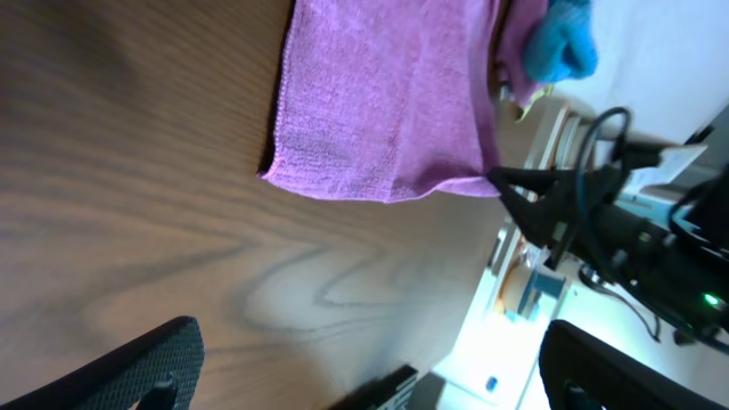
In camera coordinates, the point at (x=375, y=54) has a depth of 26.8 cm.
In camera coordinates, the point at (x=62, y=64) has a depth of 12.8 cm.
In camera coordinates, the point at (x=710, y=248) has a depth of 25.7 cm.
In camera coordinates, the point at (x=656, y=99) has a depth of 99.5 cm.
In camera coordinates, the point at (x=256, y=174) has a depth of 21.7 cm.
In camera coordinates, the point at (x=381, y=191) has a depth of 32.9 cm.
